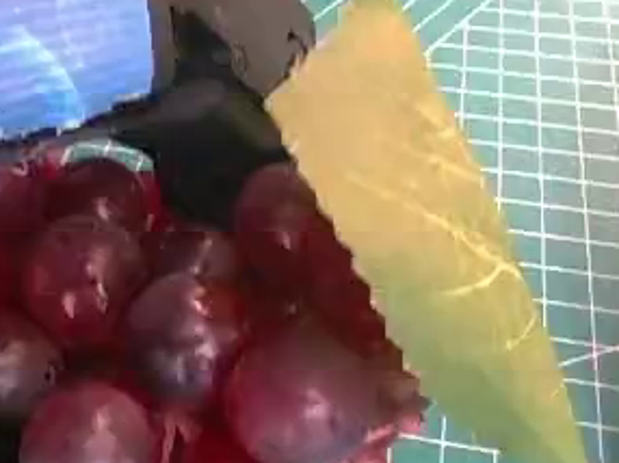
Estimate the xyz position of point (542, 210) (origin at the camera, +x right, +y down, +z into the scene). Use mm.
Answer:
(60, -5, 240)

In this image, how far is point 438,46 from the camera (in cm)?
29.1

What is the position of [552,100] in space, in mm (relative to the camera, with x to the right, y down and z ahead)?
(71, -38, 274)

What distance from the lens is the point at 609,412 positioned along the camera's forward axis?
196mm

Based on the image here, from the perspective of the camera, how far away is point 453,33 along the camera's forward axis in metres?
0.296

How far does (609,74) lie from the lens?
11.25 inches

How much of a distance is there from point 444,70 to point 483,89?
14 mm

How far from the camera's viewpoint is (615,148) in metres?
0.260

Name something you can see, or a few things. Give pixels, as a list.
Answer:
- yellow-green leaf (420, 236)

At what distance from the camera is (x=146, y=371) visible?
3.80 inches

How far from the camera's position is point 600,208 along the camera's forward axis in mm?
242

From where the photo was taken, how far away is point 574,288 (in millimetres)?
220
